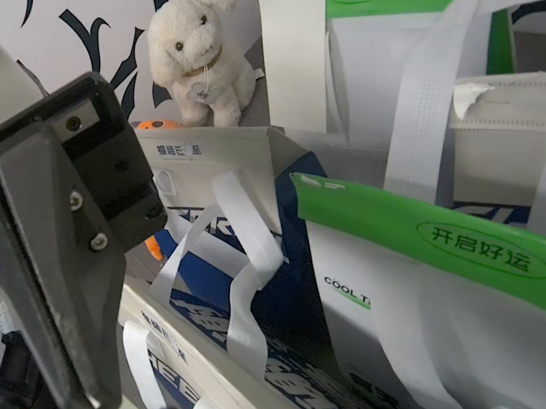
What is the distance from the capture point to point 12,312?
102mm

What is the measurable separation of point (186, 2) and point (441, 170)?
1.644 feet

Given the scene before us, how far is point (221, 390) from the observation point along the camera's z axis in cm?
23.7

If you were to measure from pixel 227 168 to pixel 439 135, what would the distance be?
0.526 ft

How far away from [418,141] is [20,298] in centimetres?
23.2

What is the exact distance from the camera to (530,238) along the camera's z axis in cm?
21.0

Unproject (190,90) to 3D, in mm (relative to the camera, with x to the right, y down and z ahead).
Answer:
(-138, -177, 677)

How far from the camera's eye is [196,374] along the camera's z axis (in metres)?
0.258

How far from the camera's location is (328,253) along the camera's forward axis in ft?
0.977

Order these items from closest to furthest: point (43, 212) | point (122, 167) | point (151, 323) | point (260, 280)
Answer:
point (43, 212) → point (122, 167) → point (151, 323) → point (260, 280)

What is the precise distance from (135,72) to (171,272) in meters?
0.581

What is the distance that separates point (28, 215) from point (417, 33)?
1.130 feet

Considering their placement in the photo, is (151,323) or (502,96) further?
(151,323)

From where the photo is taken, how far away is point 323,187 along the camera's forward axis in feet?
0.861

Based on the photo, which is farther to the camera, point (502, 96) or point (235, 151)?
point (235, 151)

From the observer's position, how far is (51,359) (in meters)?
0.097

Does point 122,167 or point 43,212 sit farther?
point 122,167

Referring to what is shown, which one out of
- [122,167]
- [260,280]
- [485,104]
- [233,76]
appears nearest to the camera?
[122,167]

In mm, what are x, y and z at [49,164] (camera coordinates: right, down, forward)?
(-70, -12, 118)

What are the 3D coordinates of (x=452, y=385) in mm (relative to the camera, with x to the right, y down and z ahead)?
(93, 93, 273)

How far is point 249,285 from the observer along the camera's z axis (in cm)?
32.0

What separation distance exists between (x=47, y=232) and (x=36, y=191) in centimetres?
1.4

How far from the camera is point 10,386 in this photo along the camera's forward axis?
1.450ft
